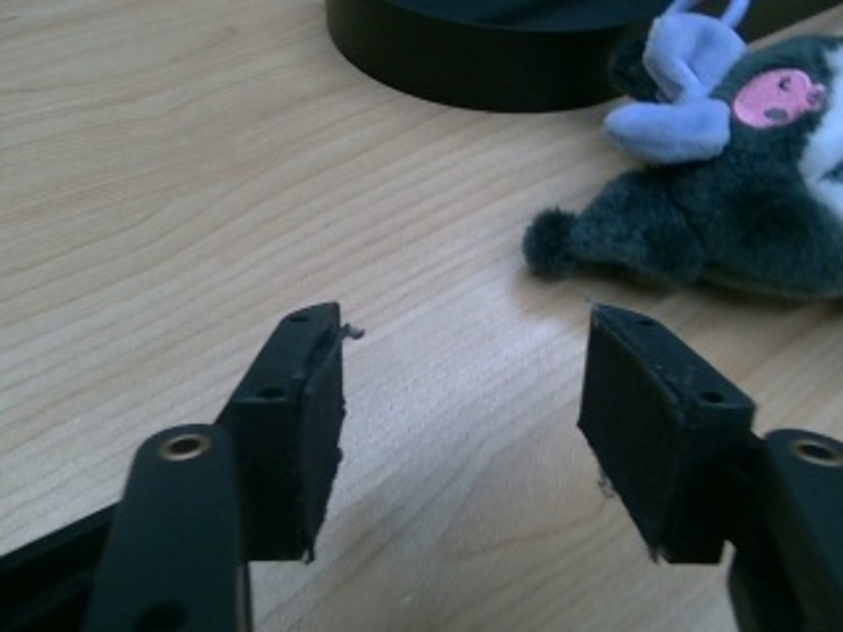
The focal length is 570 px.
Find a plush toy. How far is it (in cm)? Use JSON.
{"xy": [786, 135], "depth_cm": 13.1}
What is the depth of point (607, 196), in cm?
14.8
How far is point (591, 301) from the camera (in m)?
0.15
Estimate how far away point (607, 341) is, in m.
0.09
